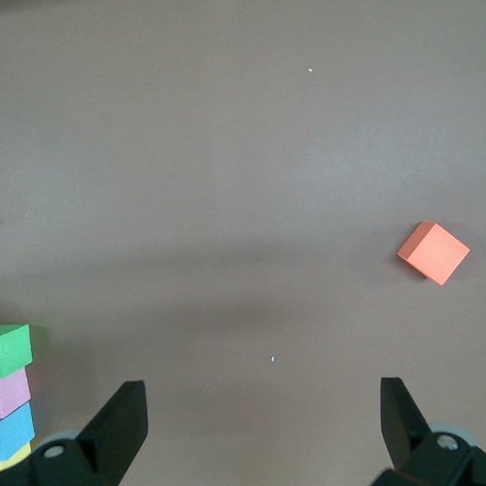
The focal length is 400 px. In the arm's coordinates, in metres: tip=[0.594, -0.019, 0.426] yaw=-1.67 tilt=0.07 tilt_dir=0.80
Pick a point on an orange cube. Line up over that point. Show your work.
Orange cube: pixel (433, 250)
Going straight down, the gripper lands at: (295, 259)
Offset right in the image ≈ 0.184 m
Offset up in the image ≈ 0.018 m
Image right, in the arm's axes = (cos(yaw), sin(yaw)) = (cos(-1.67), sin(-1.67)) = (-0.099, -0.995)
Image up, in the arm's axes = (-sin(yaw), cos(yaw)) = (0.995, -0.099)
Move = offset right × image right + offset up × image up = 0.184 × (-0.099, -0.995) + 0.018 × (0.995, -0.099) = (0.000, -0.185) m
Goal = tip + move = (0.594, -0.019) + (0.000, -0.185) = (0.594, -0.204) m
Distance to move = √(0.000² + (-0.185)²) = 0.185 m
Lined up to begin with (within 0.02 m)? 0.185 ≥ 0.02, so no
